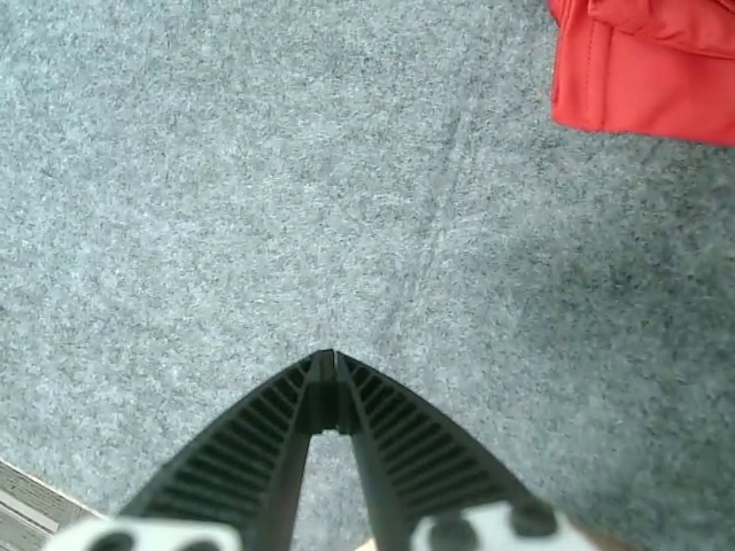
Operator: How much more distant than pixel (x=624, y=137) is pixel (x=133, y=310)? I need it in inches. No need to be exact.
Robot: approx. 2 inches
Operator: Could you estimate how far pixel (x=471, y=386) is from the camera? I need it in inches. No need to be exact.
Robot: approx. 9 inches
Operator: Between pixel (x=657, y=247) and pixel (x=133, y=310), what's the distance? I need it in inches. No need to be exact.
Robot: approx. 10 inches
